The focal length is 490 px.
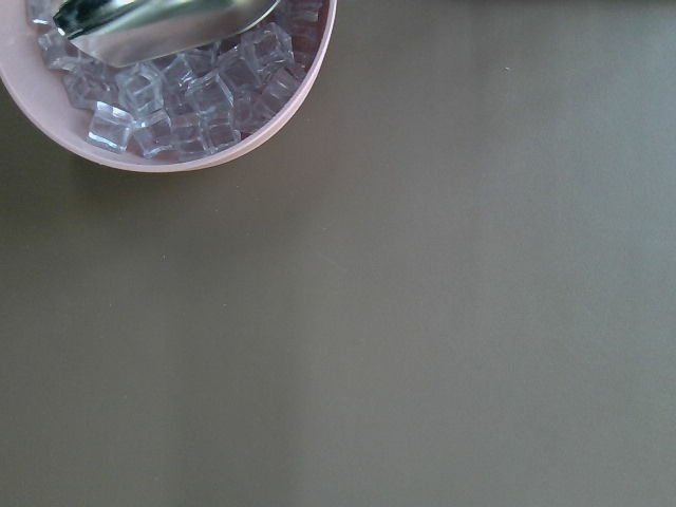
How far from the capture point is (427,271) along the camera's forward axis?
353 mm

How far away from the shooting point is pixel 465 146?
35.2 cm

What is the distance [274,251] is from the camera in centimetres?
35.8

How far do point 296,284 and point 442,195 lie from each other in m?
0.124

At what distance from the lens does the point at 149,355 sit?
362 millimetres

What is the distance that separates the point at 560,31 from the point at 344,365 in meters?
0.287

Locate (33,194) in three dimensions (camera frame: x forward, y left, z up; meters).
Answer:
(0.367, 0.230, 0.043)

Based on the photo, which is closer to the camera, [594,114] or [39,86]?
[39,86]

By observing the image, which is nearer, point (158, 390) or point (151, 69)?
point (151, 69)

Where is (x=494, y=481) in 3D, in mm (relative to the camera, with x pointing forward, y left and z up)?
(350, -111, -164)

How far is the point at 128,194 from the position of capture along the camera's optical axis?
0.363 meters

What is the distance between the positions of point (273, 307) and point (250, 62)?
168 millimetres

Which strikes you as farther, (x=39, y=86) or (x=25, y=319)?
(x=25, y=319)

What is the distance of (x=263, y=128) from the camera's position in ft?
0.857

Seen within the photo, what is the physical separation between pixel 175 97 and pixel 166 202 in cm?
8.7

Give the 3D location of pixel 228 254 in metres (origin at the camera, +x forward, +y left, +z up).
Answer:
(0.360, 0.081, -0.002)

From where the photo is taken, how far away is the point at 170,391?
0.361 metres

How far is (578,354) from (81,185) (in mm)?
383

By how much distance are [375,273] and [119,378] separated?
0.205m

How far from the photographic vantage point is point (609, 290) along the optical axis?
1.138 ft

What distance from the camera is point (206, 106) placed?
0.303m
